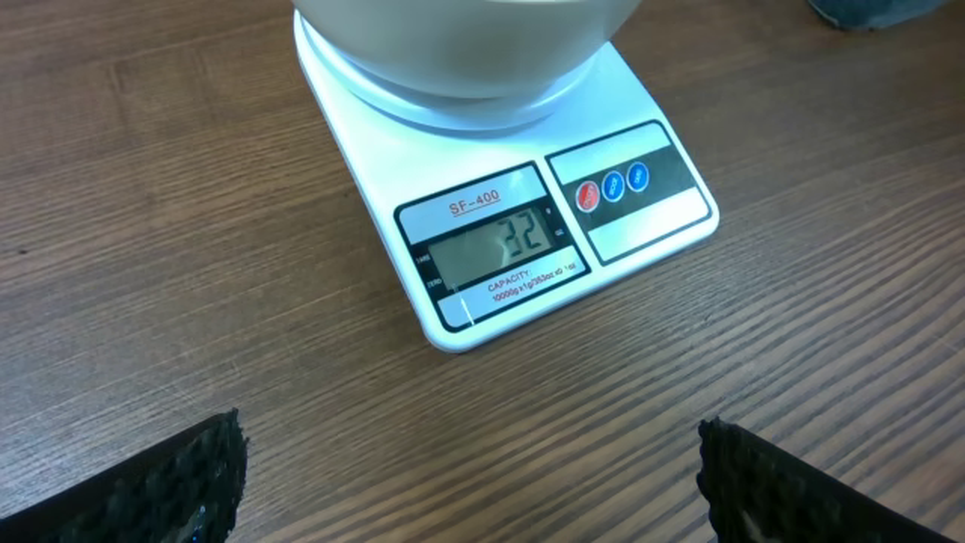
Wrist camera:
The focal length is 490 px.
Projected onto the approach axis, the distance from the fingertips to the display comes to 0.115 meters.
The separation between the fingertips and the scale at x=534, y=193 measures 0.138 meters.
The sideways correction needed to align the end effector with the display is 0.005 meters to the right.
